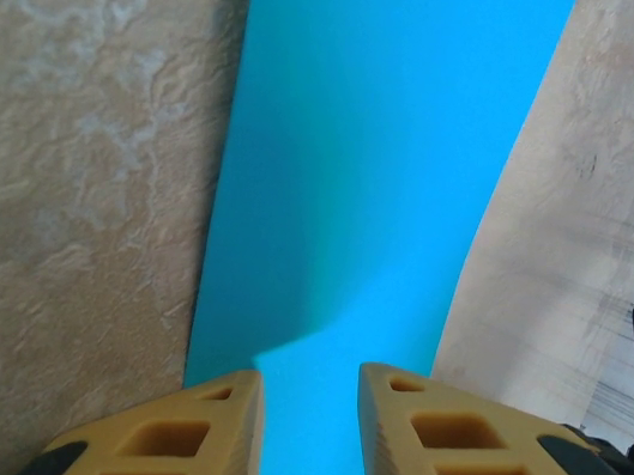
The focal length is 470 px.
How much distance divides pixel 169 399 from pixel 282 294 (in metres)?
0.03

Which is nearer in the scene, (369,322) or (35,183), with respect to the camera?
(35,183)

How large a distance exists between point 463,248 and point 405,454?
8.8 centimetres

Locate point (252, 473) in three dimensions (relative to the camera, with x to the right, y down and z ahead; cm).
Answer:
(-1.2, 4.2, 8.5)

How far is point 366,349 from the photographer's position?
121mm

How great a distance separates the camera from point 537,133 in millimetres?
158

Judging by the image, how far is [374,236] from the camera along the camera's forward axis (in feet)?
0.34

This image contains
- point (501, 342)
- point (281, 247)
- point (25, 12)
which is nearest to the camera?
point (25, 12)

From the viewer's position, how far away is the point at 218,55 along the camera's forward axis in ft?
0.21

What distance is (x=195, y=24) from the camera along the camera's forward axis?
0.06 metres

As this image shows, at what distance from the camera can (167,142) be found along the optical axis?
0.203ft

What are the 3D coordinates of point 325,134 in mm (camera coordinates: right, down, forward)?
(1, -18, 82)

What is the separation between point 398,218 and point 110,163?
6.8 cm

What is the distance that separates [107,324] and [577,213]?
23.0 centimetres

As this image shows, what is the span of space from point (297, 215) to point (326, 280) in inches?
0.76

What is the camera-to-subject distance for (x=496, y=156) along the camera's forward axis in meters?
0.13

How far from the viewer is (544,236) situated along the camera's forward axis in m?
0.20

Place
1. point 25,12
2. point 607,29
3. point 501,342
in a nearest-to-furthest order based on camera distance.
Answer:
point 25,12, point 607,29, point 501,342

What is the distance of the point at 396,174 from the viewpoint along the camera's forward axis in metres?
0.10

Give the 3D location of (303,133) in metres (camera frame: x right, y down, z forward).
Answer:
(-0.002, -0.018, 0.078)

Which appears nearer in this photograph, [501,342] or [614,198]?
[501,342]

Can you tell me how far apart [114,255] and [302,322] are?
0.05m

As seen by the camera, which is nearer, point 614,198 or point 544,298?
point 544,298
